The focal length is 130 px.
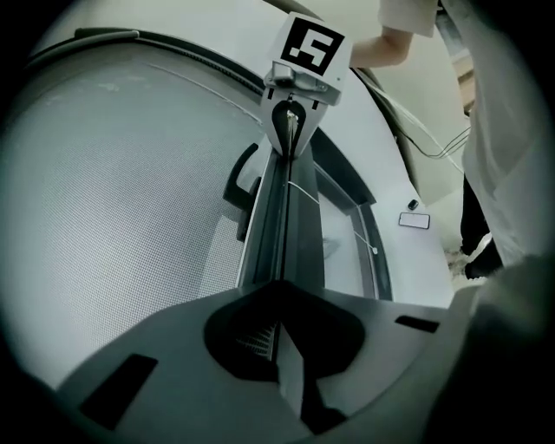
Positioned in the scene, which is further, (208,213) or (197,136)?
(197,136)

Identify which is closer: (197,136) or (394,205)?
(197,136)

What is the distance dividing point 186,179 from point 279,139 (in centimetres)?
15.8

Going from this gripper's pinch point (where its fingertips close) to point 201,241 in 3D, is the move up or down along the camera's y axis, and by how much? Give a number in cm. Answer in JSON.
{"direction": "up", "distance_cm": 2.5}

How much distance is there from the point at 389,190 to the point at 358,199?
20.7cm

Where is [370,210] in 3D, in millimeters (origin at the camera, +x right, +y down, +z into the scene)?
(568, -62, 704)

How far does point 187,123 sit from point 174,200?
0.623ft

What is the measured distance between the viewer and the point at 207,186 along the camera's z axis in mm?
191

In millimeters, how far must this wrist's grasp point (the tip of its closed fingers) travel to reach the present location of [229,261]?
94

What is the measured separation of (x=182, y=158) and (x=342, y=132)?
0.568 metres

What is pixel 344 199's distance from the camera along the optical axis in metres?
0.702

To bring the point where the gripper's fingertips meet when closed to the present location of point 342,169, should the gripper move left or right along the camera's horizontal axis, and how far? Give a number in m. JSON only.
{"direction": "right", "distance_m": 0.307}

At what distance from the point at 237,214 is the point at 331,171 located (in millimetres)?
549

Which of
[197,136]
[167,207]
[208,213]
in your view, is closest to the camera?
[167,207]

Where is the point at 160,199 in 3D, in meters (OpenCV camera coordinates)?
(-0.156, -0.028, 0.139)

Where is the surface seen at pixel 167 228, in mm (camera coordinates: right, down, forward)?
(-137, 10, 134)

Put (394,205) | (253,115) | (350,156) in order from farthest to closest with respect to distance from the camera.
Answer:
1. (394,205)
2. (350,156)
3. (253,115)

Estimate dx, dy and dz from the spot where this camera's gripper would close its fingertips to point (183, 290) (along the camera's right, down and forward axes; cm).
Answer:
(-11.8, 2.8, 1.2)

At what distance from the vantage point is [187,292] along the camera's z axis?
125 millimetres

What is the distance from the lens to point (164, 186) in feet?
0.478

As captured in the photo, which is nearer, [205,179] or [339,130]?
[205,179]

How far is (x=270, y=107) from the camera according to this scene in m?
0.157

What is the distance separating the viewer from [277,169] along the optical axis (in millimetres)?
180

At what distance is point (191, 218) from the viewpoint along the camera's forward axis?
15.8 cm

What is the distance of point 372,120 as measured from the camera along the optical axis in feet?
1.249

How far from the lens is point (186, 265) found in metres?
0.134

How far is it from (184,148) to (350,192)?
0.762 metres
